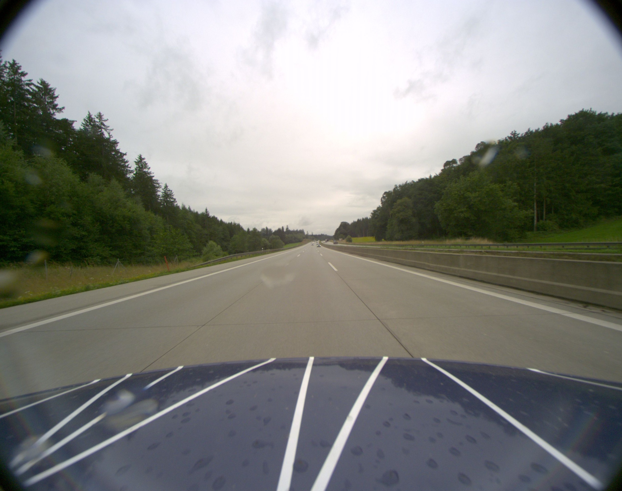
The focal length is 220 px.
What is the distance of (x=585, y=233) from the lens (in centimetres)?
5115

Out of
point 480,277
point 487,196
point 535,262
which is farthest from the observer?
point 487,196

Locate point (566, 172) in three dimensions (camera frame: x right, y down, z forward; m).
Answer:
(67.06, -20.00, 57.53)

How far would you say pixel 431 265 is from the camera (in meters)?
11.7

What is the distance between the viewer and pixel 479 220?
151ft

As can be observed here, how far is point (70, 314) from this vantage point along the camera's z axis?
6067mm

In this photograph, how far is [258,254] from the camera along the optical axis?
1534 inches

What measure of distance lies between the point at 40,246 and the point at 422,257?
35.9 meters

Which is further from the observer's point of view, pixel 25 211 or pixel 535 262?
pixel 25 211

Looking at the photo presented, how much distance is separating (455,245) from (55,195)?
5639 cm

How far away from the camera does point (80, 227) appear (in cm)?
2684

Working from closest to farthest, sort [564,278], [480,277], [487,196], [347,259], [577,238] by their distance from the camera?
[564,278] → [480,277] → [347,259] → [487,196] → [577,238]

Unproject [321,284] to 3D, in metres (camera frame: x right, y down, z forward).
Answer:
(0.40, 1.53, 9.08)

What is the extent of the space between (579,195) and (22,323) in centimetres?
9369

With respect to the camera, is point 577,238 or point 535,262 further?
point 577,238

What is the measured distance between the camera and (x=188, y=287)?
377 inches

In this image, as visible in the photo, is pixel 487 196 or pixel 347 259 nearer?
pixel 347 259

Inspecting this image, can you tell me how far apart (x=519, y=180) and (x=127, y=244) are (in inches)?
3188

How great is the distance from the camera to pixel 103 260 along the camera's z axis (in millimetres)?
30638

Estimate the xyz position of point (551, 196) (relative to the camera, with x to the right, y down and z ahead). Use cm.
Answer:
(6468, -1375, 5903)

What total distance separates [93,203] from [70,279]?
71.4ft

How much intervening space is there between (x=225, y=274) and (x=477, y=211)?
5111cm

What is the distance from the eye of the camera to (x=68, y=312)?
6.23m
